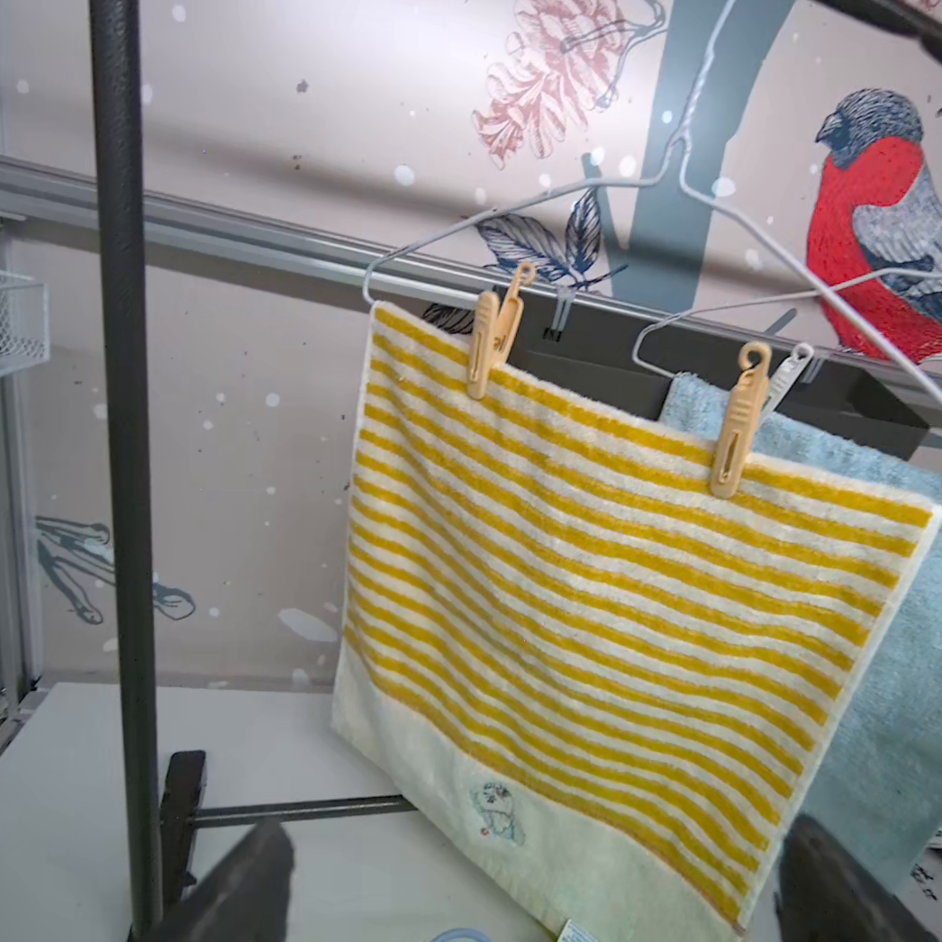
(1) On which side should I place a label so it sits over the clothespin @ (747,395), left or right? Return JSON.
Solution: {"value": "right"}
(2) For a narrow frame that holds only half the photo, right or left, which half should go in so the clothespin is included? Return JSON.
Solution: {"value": "right"}
